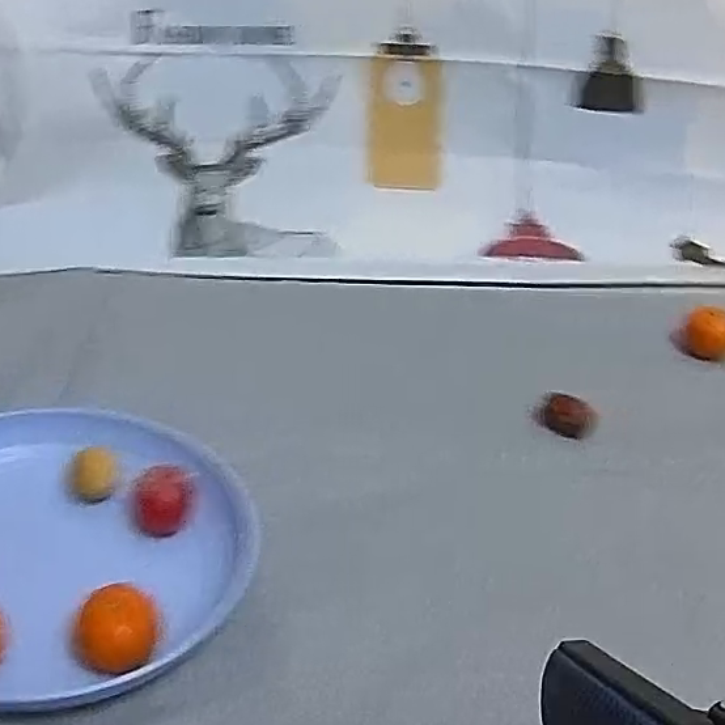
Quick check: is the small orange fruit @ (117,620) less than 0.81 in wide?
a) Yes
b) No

b

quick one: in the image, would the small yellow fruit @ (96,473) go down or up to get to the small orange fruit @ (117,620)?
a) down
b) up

a

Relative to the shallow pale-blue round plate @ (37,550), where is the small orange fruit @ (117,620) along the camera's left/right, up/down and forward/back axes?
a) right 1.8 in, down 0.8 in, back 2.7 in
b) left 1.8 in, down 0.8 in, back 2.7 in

a

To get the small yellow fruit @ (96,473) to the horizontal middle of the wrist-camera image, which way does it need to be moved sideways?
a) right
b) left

a

